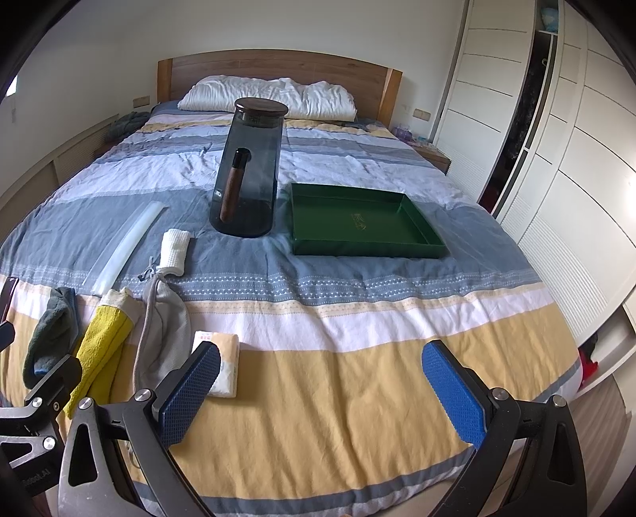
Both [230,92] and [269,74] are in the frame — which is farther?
[269,74]

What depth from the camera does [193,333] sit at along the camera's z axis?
312 mm

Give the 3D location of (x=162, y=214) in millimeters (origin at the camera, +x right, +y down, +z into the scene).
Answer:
(-382, -141, 491)

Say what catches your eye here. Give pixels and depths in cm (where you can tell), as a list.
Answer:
- grey drawstring pouch [163, 322]: 28.0 cm
- dark teal cloth [50, 330]
- tall dark glass jar [251, 167]
- tissue pack [223, 366]
- yellow towel [101, 342]
- clear plastic strip [127, 243]

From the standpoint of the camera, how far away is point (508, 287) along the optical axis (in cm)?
51.5

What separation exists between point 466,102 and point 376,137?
1.01 meters

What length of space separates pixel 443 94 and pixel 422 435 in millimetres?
2414

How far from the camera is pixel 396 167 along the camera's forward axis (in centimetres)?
92.5

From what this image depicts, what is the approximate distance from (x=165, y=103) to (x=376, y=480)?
206.6 cm

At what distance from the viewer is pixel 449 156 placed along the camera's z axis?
169.6cm

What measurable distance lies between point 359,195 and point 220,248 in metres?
0.39

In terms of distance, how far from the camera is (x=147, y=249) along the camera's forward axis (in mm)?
405

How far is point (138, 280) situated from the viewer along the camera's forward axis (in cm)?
35.3

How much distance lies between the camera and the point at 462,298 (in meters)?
0.46

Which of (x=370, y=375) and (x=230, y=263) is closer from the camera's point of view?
(x=370, y=375)

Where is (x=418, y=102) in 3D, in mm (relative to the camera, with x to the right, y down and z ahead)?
(844, -1487, 1645)

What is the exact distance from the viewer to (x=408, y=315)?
1.332 feet

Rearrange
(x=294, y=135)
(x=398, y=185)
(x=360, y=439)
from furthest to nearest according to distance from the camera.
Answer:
(x=294, y=135)
(x=398, y=185)
(x=360, y=439)
